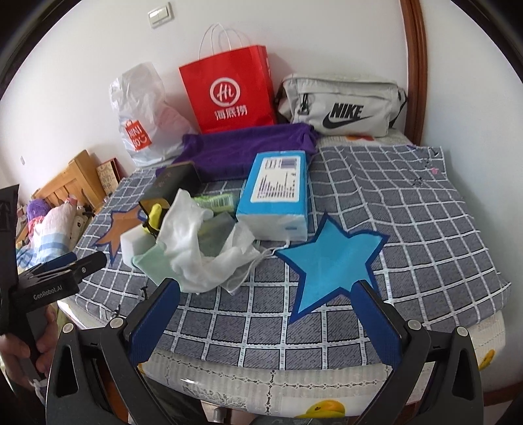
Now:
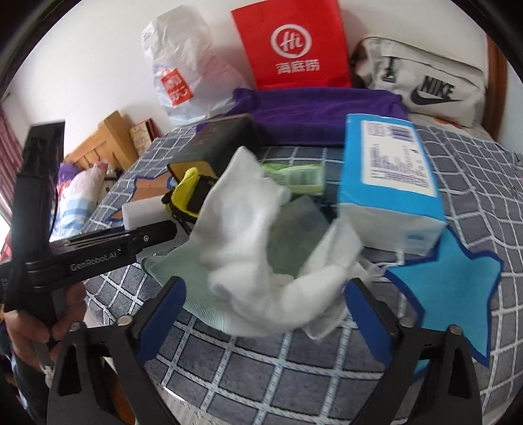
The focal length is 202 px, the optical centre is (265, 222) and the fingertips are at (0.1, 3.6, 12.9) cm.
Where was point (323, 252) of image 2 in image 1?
[229, 243]
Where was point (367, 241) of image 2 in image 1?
[261, 235]
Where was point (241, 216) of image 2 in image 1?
[182, 228]
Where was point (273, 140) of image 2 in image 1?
[210, 178]
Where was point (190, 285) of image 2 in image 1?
[161, 269]
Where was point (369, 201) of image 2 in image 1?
[253, 211]
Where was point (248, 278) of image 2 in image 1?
[189, 259]
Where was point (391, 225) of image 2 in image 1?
[270, 223]
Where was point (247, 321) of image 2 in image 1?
[192, 283]
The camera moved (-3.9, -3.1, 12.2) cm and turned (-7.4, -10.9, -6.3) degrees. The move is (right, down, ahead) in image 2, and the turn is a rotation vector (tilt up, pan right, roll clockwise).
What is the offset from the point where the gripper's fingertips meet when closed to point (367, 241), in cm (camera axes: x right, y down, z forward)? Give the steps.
Match in image 1: (261, 235)
Lens distortion: too large to triangulate
Depth by eye ≈ 15.9 cm
Right of the camera ≈ 8.8 cm
Down from the camera ≈ 1.6 cm
Offset = (right, down, depth) - fingertips = (8.8, 1.6, 15.9) - (0.1, 3.6, 12.9) = (8.7, -2.0, 3.0) cm
Would closing now pinch that exact spot? no
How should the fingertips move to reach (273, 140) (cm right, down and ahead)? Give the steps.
Match in image 1: (210, 178)
Lens distortion: too large to triangulate
Depth by eye ≈ 29.2 cm
Right of the camera ≈ 1.2 cm
Down from the camera ≈ -12.6 cm
Offset = (right, down, depth) - fingertips = (1.2, -12.6, 29.2) - (0.1, 3.6, 12.9) = (1.1, -16.2, 16.3) cm
Would closing now pinch that exact spot? no
